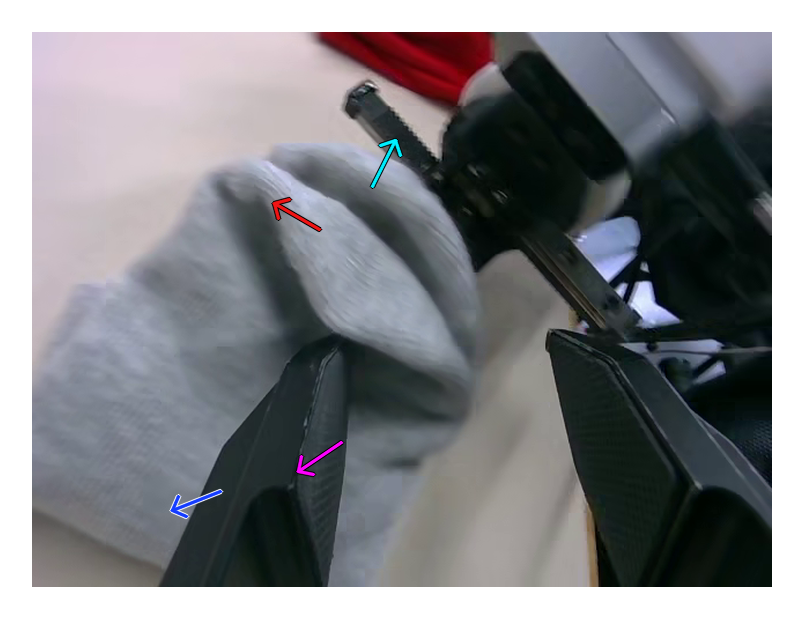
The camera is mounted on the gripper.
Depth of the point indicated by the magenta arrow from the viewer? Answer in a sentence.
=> The point indicated by the magenta arrow is at a depth of 6 centimetres.
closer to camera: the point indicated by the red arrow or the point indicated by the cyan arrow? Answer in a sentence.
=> In the comparison between the point indicated by the red arrow and the point indicated by the cyan arrow, the closer to the camera is the point indicated by the red arrow.
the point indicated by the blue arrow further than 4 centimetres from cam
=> yes
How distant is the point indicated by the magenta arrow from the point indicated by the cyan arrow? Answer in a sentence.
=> Measured point to point, the point indicated by the cyan arrow and the point indicated by the magenta arrow are 12 centimetres apart.
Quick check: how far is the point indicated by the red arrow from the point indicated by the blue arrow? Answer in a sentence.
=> The estimated distance from the point indicated by the blue arrow to the point indicated by the red arrow is 6 centimetres.
